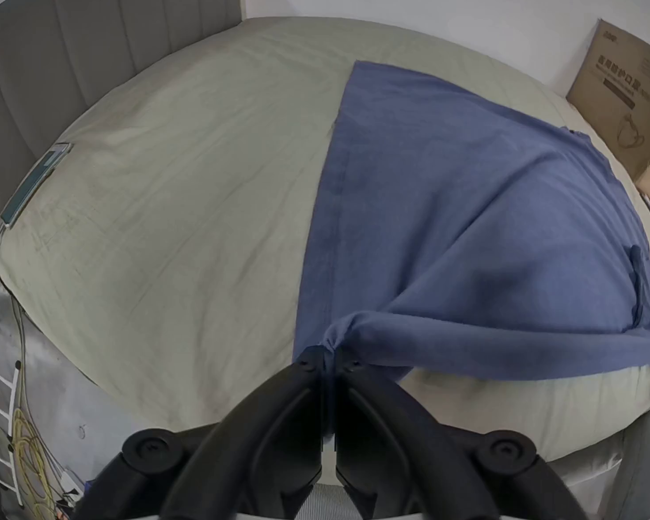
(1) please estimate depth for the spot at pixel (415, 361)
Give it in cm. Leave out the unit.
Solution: 12.9
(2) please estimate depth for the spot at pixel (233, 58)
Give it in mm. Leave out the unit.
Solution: 352
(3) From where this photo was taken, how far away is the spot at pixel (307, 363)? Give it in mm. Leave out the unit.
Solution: 93
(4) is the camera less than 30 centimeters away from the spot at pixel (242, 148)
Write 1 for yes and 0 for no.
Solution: 1
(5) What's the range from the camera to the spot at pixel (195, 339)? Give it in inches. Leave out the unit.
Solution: 5.1
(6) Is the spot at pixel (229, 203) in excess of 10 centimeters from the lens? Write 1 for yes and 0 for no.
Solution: 1
